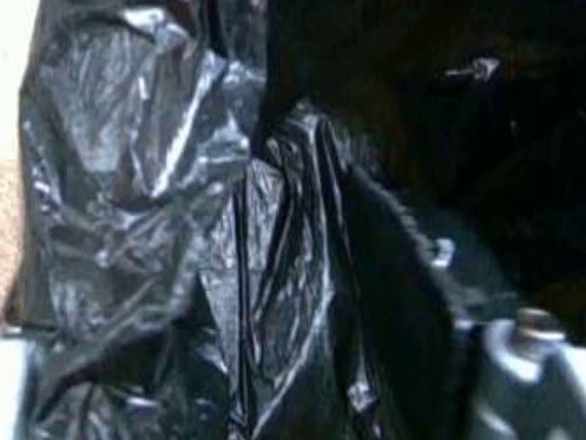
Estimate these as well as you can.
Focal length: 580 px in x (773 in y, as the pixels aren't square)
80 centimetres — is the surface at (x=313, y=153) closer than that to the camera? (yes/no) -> yes
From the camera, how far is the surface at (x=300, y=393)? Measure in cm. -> 32.2 centimetres
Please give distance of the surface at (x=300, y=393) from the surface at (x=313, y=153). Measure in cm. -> 10.1 centimetres
